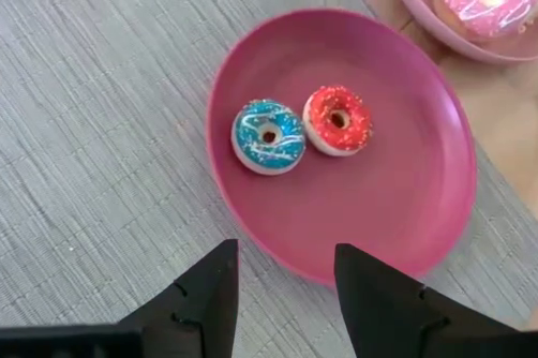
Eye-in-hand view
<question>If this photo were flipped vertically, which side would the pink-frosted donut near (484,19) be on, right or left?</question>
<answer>right</answer>
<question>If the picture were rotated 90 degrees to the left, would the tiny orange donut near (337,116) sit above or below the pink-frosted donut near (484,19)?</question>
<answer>below</answer>
